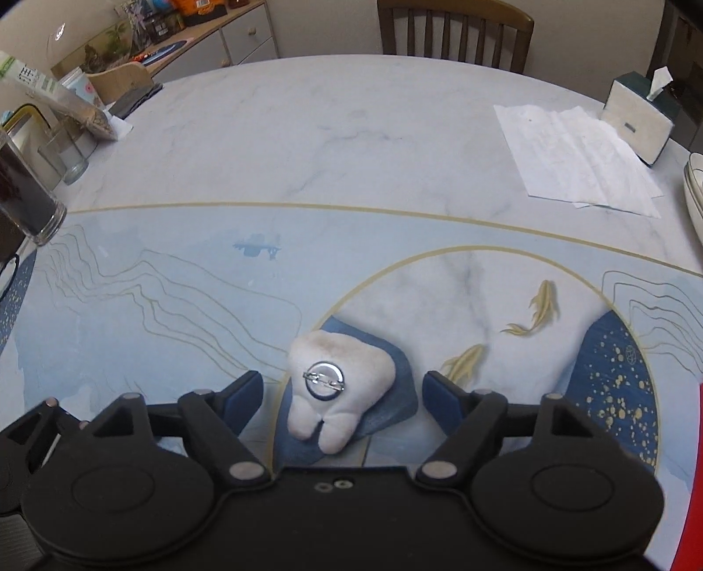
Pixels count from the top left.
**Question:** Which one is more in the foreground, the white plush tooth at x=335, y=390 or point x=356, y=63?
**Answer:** the white plush tooth at x=335, y=390

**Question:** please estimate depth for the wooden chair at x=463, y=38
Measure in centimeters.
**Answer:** about 68.7 cm

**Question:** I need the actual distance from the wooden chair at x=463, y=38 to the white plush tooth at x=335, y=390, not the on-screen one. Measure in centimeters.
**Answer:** about 104.4 cm

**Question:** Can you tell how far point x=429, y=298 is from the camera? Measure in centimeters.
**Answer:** about 18.5 cm

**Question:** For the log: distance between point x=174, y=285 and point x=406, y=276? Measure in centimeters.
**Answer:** about 15.9 cm

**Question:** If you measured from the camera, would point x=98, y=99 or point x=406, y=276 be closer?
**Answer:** point x=406, y=276

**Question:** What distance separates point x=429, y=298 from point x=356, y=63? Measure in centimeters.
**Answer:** about 34.5 cm

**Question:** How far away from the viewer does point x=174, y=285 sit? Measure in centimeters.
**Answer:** about 21.1 cm

